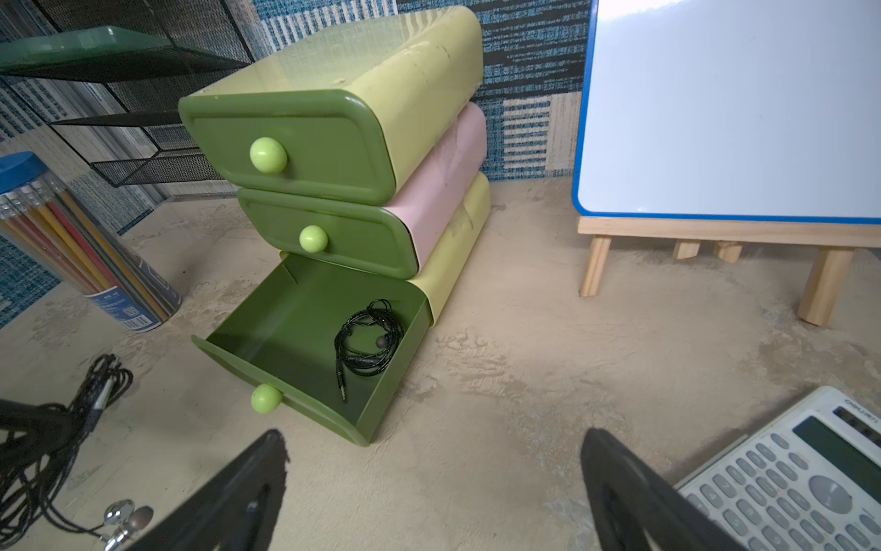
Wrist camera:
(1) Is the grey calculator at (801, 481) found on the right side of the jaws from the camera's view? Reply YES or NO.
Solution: YES
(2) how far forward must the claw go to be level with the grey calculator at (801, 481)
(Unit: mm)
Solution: 60
